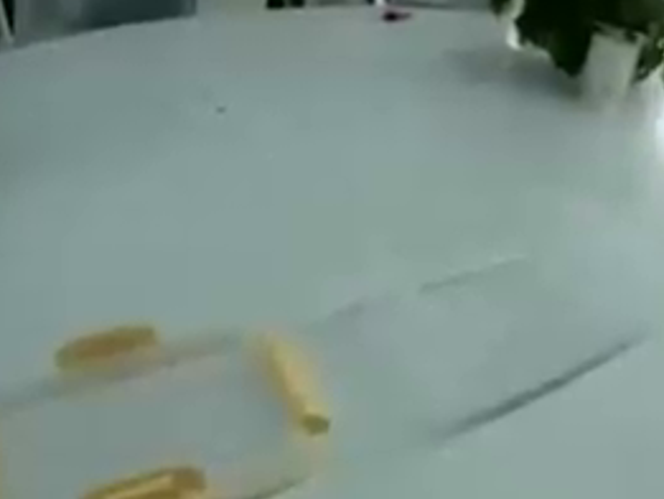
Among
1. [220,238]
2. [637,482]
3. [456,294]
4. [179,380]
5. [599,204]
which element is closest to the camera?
[637,482]

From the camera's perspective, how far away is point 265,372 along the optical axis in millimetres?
301

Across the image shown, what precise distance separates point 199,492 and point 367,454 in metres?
0.09

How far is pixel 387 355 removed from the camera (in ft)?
1.03

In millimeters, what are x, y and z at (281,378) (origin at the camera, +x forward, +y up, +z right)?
(287, -68, -29)

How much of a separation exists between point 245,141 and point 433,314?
29.8 cm

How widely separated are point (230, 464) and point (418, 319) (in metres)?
0.15

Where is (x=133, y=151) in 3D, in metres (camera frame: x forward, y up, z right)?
(0.526, 0.100, -0.208)

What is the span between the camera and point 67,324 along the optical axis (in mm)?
325

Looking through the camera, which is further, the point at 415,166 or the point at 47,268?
the point at 415,166

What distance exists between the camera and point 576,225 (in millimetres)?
447

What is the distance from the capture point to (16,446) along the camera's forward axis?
0.25 metres

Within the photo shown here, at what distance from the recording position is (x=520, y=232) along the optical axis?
42.9cm

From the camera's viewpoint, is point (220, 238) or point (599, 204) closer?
point (220, 238)

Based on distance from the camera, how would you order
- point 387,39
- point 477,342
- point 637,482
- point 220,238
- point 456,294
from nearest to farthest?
1. point 637,482
2. point 477,342
3. point 456,294
4. point 220,238
5. point 387,39

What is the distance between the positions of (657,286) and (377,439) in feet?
0.89

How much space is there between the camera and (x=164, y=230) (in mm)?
413

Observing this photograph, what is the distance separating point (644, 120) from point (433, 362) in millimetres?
657

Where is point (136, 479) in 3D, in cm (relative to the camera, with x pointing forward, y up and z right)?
(20.8, -9.5, -8.9)

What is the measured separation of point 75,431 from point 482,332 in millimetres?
254

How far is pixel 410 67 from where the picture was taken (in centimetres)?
81.3

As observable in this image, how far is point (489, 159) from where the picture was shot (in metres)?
0.54
